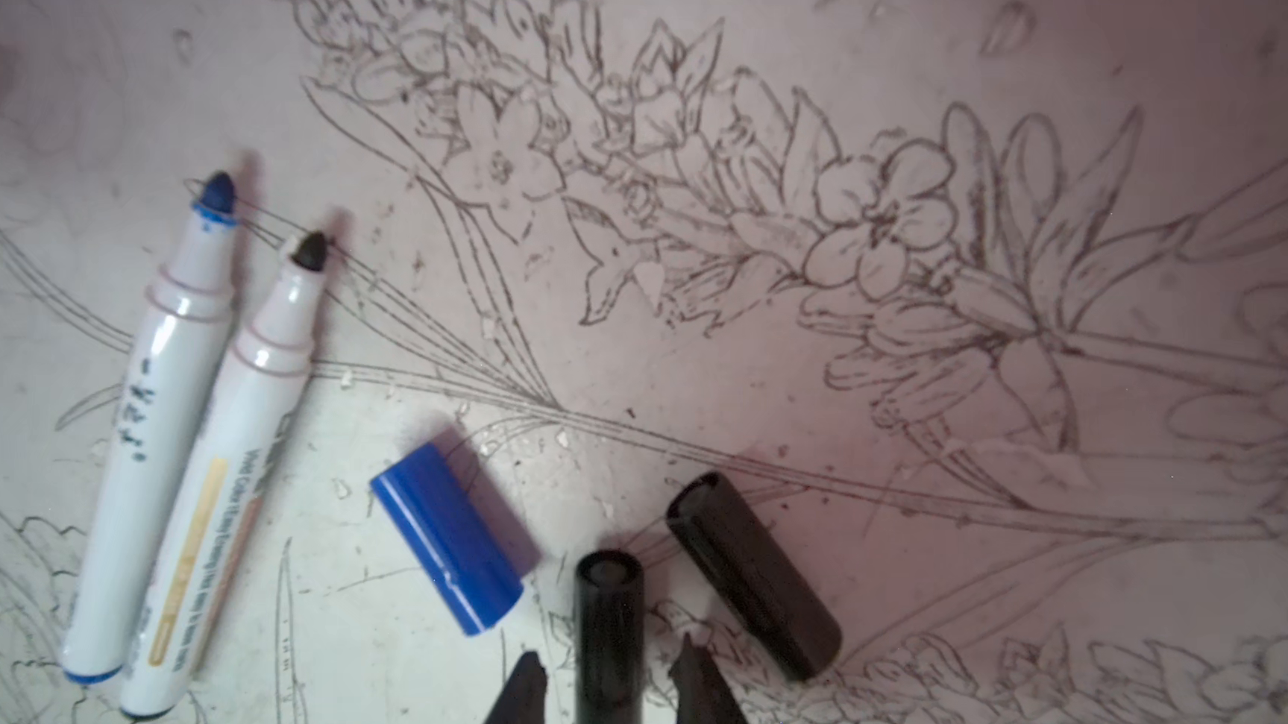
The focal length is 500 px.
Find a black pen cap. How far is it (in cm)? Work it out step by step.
Location: (715, 524)
Edges: (725, 600), (785, 555)
Apparent size = √((785 − 725)² + (600 − 555)²) = 75 px
Real size ≈ 1.3 cm
Distance from the camera = focal length × real size ÷ apparent size = 500 × 1.3 ÷ 75 = 8.7 cm
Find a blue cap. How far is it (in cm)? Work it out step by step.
Location: (422, 496)
Edges: (400, 462), (501, 617)
Apparent size = √((501 − 400)² + (617 − 462)²) = 185 px
Real size ≈ 3.4 cm
Distance from the camera = focal length × real size ÷ apparent size = 500 × 3.4 ÷ 185 = 9.2 cm
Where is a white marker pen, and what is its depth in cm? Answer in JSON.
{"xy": [183, 332], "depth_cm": 9.2}
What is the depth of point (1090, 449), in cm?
8.0
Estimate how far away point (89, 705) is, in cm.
14.6
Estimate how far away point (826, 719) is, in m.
0.10
